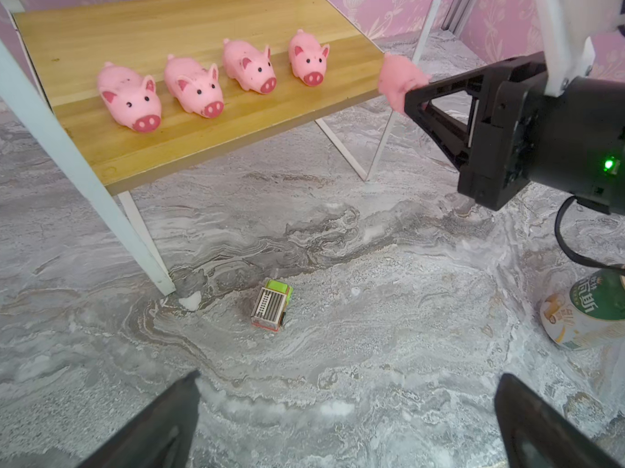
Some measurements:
- Would lining up on the pig at (127, 91) mean heading right?
Options: No | Yes
- No
- How far is it, along the gripper's heading, from the fingertips to the pig at (127, 91)?
Options: 15.4 in | 9.6 in | 6.0 in | 3.7 in
- 6.0 in
